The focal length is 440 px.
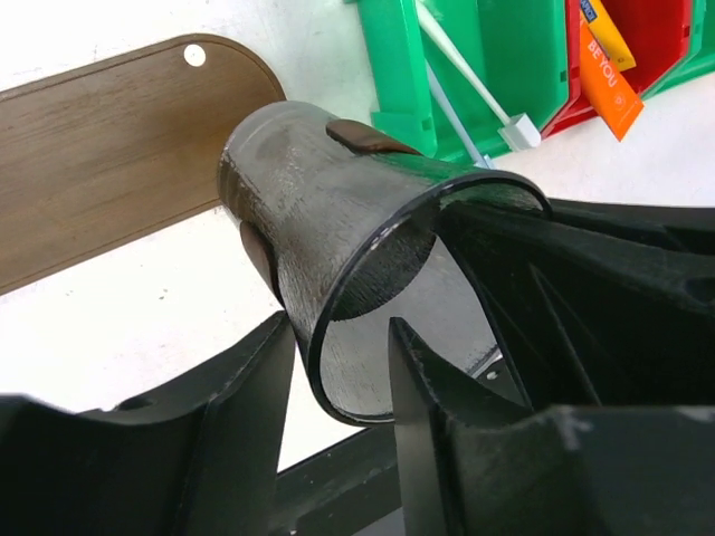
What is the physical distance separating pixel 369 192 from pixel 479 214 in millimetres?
39

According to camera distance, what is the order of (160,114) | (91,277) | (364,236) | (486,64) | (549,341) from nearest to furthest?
(364,236), (549,341), (160,114), (91,277), (486,64)

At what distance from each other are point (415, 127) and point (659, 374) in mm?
221

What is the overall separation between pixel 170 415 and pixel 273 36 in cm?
29.5

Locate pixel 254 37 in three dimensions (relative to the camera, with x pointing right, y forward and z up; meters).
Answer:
(-0.068, 0.291, 0.157)

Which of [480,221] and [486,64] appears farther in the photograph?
[486,64]

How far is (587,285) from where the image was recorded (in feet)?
0.350

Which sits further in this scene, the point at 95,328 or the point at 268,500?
the point at 95,328

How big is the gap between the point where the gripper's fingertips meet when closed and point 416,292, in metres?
0.046

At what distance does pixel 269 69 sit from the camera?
27.7 cm

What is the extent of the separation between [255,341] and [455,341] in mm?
88

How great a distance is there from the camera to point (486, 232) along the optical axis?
0.129 metres

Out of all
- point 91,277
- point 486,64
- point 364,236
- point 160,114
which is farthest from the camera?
point 486,64

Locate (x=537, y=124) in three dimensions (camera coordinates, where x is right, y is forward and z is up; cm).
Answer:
(14.0, 33.4, 11.4)

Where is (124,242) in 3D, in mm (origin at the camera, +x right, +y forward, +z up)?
(-148, 280, 19)

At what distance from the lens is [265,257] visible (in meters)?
0.142

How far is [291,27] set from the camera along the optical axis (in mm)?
298

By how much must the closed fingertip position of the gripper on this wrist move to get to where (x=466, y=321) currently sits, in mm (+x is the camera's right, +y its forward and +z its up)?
(49, 24, -2)

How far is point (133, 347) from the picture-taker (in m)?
0.331

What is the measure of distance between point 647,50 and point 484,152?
16.9 cm

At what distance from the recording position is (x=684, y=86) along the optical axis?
460mm

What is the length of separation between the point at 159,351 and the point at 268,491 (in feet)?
0.869

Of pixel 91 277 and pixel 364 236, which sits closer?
pixel 364 236

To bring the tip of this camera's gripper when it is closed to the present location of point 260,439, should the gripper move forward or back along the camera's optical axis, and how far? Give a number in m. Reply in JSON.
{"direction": "back", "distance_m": 0.048}

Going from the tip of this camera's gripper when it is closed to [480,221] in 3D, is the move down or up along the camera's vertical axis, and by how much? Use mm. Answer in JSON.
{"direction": "up", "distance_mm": 32}

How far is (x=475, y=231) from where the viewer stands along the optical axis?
0.437ft

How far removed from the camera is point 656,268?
95 millimetres
